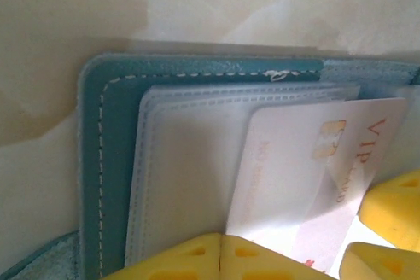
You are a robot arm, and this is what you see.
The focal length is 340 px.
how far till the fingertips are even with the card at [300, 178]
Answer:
0.010 m
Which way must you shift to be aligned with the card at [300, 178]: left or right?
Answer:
Right
